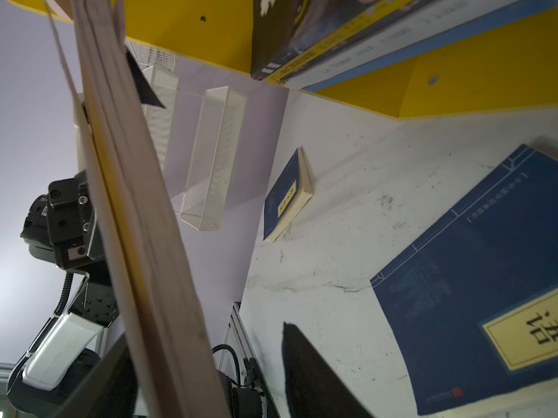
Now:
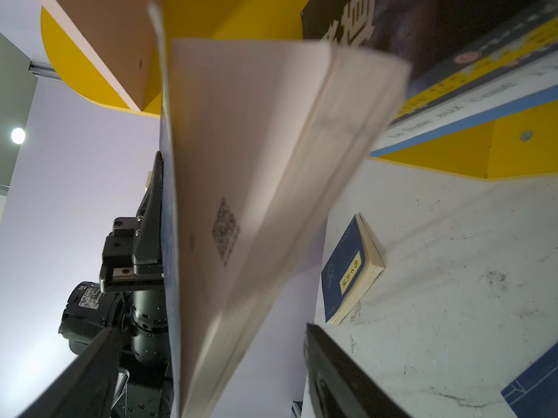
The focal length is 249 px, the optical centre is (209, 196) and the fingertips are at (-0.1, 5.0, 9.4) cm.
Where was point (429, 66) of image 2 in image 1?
[339, 3]
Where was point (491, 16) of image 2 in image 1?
out of view
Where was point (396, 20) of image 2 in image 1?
out of view
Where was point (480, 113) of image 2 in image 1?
[388, 54]
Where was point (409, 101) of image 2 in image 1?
[329, 37]
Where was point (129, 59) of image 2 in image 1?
out of view
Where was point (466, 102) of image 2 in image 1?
[377, 43]
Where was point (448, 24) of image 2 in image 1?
out of view
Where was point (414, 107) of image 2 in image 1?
[334, 44]
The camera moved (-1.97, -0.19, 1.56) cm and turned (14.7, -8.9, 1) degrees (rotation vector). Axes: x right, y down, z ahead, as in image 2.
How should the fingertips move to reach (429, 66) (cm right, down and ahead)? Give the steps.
In image 1: (339, 3)
Lens distortion: small
With the camera's turn undone = (339, 3) rotated by (-14.7, 8.9, -1) degrees = (365, 76)
Parallax in x = 365 − 429 = -64 px
Pixels from centre = 365 − 209 = 156 px
Depth = (focal length × move right − pixels from centre × move ahead) / parallax = (249 × (-1.97) − 156 × 1.56) / (-64) = (-490.53 − 243.36) / (-64) = -733.89 / (-64) = 11.5 cm
Right of the camera ≈ 10.2 cm
Down from the camera ≈ -5.6 cm
From the fingertips = (right, down, depth) − fingertips = (10.2, -5.6, 11.5) − (-0.1, 5.0, 9.4) = (10.3, -10.6, 2.1) cm
Between the fingers? no
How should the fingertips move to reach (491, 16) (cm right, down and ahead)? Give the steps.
In image 1: out of view, so can't triangulate
Depth ≈ 9.7 cm
Right of the camera ≈ 11.1 cm
Down from the camera ≈ -6.6 cm
From the fingertips = (right, down, depth) − fingertips = (11.1, -6.6, 9.7) − (-0.1, 5.0, 9.4) = (11.2, -11.6, 0.3) cm
Between the fingers? no
